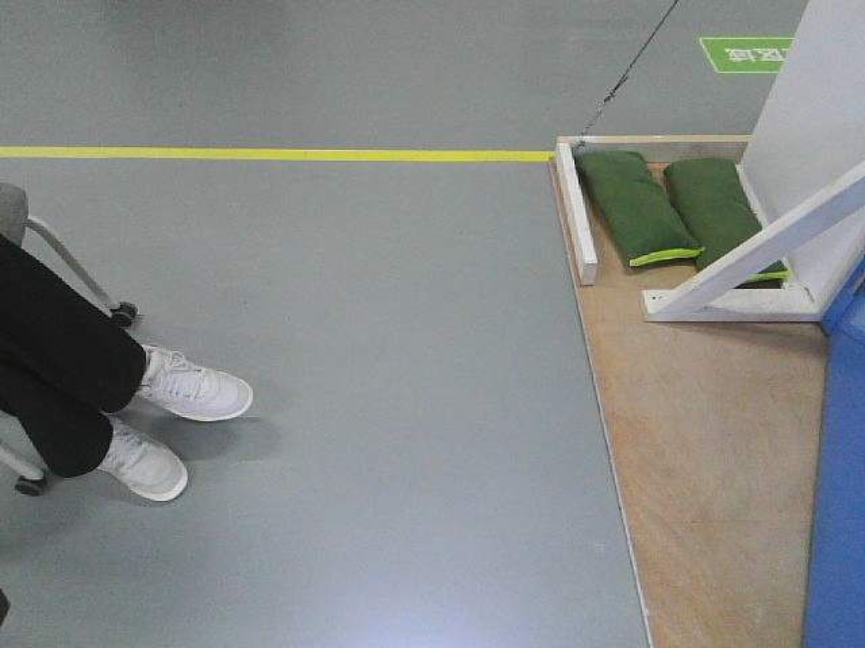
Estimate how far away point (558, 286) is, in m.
1.752
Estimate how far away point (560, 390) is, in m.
1.537
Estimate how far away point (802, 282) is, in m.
1.635
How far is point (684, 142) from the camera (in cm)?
204.0
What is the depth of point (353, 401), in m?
1.517
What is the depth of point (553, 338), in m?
1.630
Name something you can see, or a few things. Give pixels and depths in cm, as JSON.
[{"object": "grey office chair", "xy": [16, 224], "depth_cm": 128.5}, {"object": "wooden platform base", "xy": [717, 421], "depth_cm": 147.4}]
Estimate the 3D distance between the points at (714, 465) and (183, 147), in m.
1.847
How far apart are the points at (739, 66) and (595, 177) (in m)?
1.034
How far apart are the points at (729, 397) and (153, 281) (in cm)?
148.2
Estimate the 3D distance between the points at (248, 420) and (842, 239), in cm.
138.6
